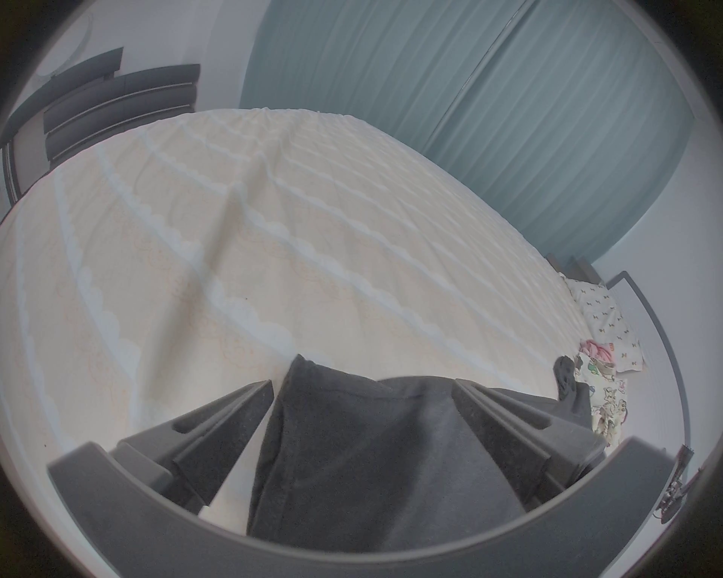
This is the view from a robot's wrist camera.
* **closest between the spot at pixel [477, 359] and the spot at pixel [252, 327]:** The spot at pixel [252, 327]
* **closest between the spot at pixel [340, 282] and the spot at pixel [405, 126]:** The spot at pixel [340, 282]
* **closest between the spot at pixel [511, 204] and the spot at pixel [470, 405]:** The spot at pixel [470, 405]
